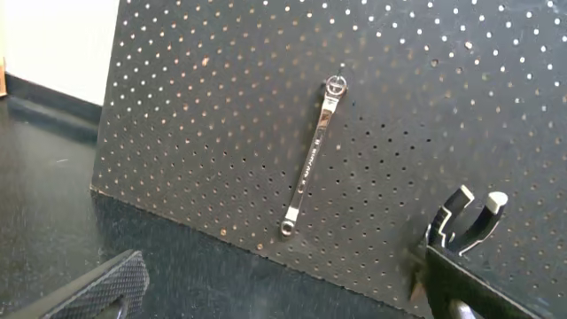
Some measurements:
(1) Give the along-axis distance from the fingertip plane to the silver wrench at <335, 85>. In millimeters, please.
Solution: 251 mm
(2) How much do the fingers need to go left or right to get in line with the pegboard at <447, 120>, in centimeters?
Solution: 16.9 cm to the right
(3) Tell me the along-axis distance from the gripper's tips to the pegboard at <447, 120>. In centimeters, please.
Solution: 23.6 cm
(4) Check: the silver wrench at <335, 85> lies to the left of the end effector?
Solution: no
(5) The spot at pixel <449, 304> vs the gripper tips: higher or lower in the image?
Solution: lower
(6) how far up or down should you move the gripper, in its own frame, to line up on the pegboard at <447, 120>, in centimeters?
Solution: 2.5 cm down
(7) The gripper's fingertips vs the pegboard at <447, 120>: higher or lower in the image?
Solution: lower
